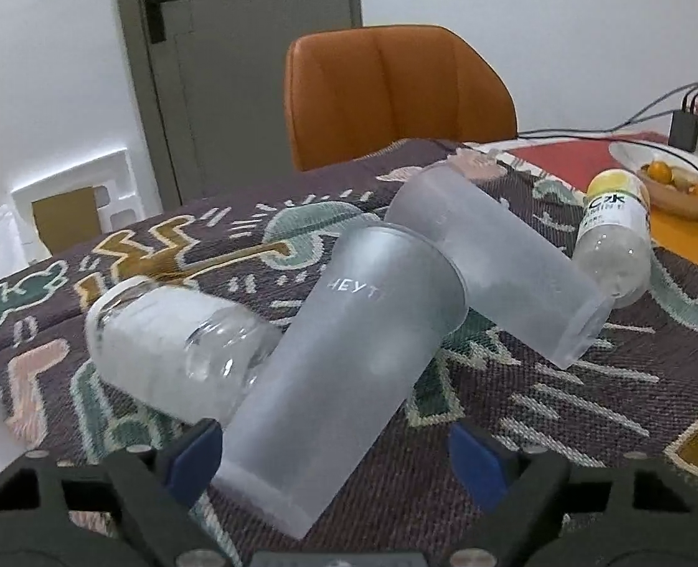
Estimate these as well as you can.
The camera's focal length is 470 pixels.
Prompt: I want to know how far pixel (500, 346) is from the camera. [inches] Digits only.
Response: 11.0

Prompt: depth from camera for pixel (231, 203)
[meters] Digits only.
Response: 0.480

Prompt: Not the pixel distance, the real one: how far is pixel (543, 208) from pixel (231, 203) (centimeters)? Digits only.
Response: 32.1

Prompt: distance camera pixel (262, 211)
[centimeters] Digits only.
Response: 45.3

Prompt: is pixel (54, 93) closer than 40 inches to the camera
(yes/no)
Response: no

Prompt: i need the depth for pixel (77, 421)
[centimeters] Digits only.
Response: 24.1

